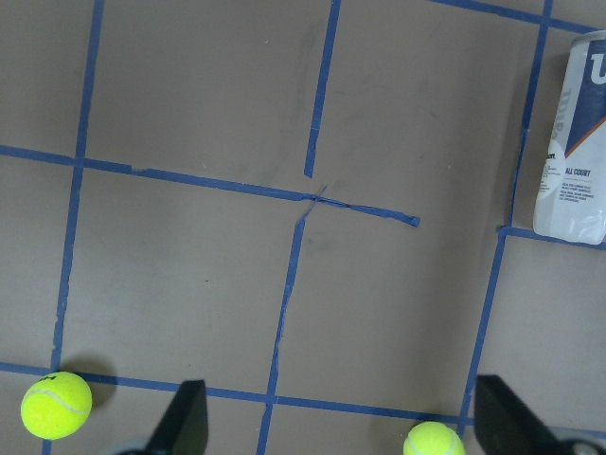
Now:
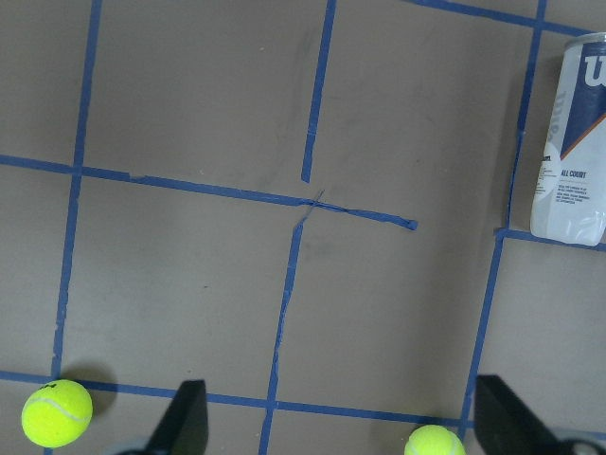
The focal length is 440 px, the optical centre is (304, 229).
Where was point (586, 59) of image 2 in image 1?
[592, 56]
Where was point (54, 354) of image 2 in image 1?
[54, 347]
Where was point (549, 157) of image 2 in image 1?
[554, 155]
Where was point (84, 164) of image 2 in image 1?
[86, 156]
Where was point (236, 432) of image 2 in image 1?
[235, 426]
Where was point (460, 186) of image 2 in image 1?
[463, 183]
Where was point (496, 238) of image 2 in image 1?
[498, 235]
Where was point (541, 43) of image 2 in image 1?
[547, 40]
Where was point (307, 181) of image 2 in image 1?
[310, 176]
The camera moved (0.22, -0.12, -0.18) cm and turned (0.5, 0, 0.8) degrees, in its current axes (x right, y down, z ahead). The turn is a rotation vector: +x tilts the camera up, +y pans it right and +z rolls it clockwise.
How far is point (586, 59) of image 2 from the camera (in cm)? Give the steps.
Same point in image 1: (592, 56)
Lens distortion: small
With the camera's turn undone = (592, 56) rotated by (-0.5, 0, -0.8) degrees = (589, 56)
Disparity in x = 589 − 586 = 3 px, too small to triangulate
Estimated depth ≈ 44.6 cm
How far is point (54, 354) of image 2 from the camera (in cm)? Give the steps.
Same point in image 1: (54, 347)
Lens distortion: small
With the camera's turn undone = (54, 347) rotated by (-0.5, 0, -0.8) degrees = (55, 355)
Disparity in x = 55 − 54 = 1 px, too small to triangulate
Estimated depth ≈ 48.9 cm
